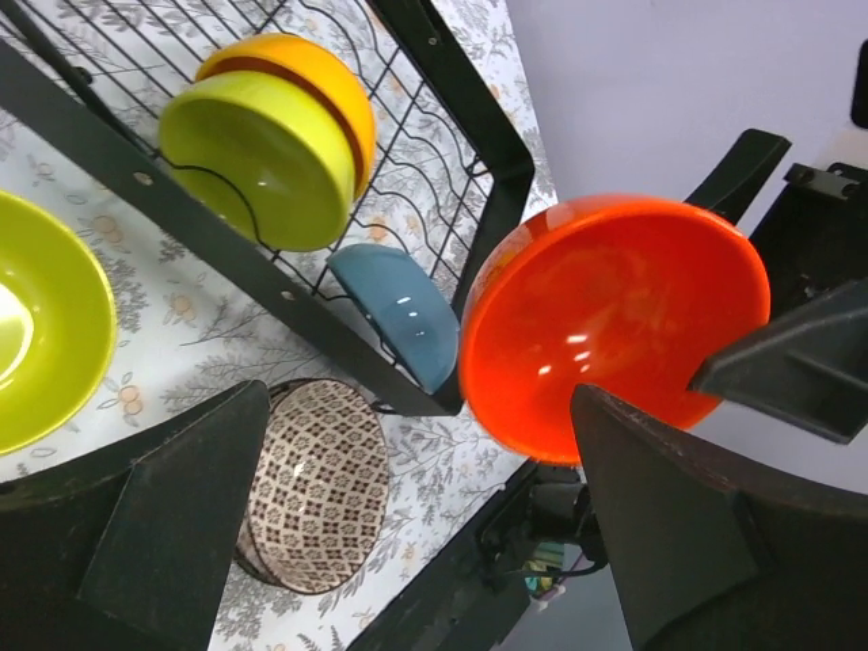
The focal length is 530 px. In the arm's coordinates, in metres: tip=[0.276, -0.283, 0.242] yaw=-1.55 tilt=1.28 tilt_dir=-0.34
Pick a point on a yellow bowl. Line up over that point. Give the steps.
Yellow bowl: pixel (248, 129)
Where the gripper would land: (120, 423)
Error right in the image ≈ 0.025 m
Error up in the image ≈ 0.167 m
Image right, in the arm's axes = (cos(yaw), sin(yaw)) = (cos(-1.55), sin(-1.55)) = (0.021, -1.000)
Image up, in the arm's axes = (-sin(yaw), cos(yaw)) = (1.000, 0.021)
Move = error right × image right + error up × image up = 0.025 × (0.021, -1.000) + 0.167 × (1.000, 0.021) = (0.168, -0.021) m
New position = tip + move = (0.276, -0.283) + (0.168, -0.021) = (0.444, -0.304) m
Length of the move = √(0.168² + (-0.021)²) = 0.169 m
Lined up before the move (within 0.02 m)? 0.169 ≥ 0.02, so no
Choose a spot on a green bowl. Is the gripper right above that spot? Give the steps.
Green bowl: pixel (58, 324)
Where the gripper would land: (120, 423)
Error right in the image ≈ -0.041 m
Error up in the image ≈ 0.044 m
Image right, in the arm's axes = (cos(yaw), sin(yaw)) = (cos(-1.55), sin(-1.55)) = (0.021, -1.000)
Image up, in the arm's axes = (-sin(yaw), cos(yaw)) = (1.000, 0.021)
Move = error right × image right + error up × image up = -0.041 × (0.021, -1.000) + 0.044 × (1.000, 0.021) = (0.043, 0.042) m
New position = tip + move = (0.276, -0.283) + (0.043, 0.042) = (0.319, -0.241) m
Length of the move = √(0.043² + 0.042²) = 0.060 m
Lined up (within 0.02 m)? 0.060 ≥ 0.02, so no
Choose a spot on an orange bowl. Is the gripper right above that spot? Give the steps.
Orange bowl: pixel (610, 292)
Where the gripper would land: (120, 423)
Error right in the image ≈ 0.092 m
Error up in the image ≈ 0.048 m
Image right, in the arm's axes = (cos(yaw), sin(yaw)) = (cos(-1.55), sin(-1.55)) = (0.021, -1.000)
Image up, in the arm's axes = (-sin(yaw), cos(yaw)) = (1.000, 0.021)
Move = error right × image right + error up × image up = 0.092 × (0.021, -1.000) + 0.048 × (1.000, 0.021) = (0.050, -0.091) m
New position = tip + move = (0.276, -0.283) + (0.050, -0.091) = (0.326, -0.374) m
Length of the move = √(0.050² + (-0.091)²) = 0.104 m
Lined up (within 0.02 m)? 0.104 ≥ 0.02, so no
